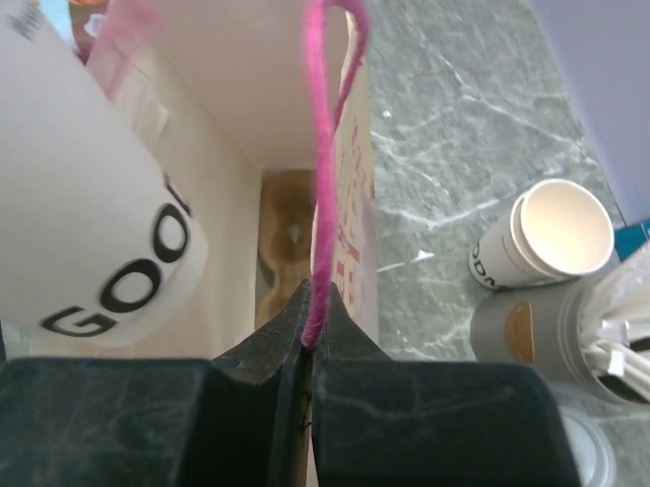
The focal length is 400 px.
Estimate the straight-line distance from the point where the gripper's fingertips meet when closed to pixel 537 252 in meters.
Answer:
0.257

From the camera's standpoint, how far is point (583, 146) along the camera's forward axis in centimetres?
53.1

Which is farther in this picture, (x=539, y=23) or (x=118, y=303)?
(x=539, y=23)

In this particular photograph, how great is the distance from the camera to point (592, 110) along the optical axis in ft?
1.750

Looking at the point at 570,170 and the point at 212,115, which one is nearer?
the point at 212,115

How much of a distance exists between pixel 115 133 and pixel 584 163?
57.9 cm

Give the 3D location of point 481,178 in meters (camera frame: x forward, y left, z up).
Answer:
(0.490, -0.184, 0.078)

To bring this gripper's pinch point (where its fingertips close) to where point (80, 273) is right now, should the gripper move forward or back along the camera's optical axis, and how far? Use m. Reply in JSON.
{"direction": "back", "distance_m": 0.040}

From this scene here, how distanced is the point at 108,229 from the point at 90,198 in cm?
1.1

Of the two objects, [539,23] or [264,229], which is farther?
[539,23]

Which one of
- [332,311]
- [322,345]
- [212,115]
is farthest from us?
[212,115]

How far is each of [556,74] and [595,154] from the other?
125mm

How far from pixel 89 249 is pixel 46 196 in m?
0.019

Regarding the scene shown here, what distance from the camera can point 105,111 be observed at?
4.14 inches

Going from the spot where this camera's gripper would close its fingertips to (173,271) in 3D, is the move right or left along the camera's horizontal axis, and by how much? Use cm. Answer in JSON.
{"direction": "left", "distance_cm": 5.0}

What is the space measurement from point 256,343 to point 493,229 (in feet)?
1.201

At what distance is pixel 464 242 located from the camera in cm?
46.6

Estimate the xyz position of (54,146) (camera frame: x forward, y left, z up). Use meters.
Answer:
(0.091, 0.064, 0.022)

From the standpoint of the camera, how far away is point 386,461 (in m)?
0.029

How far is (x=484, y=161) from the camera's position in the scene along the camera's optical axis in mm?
496

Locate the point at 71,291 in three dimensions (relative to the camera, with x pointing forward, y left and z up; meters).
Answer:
(0.111, 0.073, -0.014)

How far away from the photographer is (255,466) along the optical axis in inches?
2.09

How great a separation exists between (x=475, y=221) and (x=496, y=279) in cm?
8.6

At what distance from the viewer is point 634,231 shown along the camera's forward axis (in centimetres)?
48.2

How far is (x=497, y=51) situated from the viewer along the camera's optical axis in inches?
21.25

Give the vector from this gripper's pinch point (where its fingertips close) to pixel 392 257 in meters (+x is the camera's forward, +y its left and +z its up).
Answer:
(0.296, -0.072, 0.001)

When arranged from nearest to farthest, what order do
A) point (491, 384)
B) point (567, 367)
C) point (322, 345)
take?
point (491, 384)
point (322, 345)
point (567, 367)
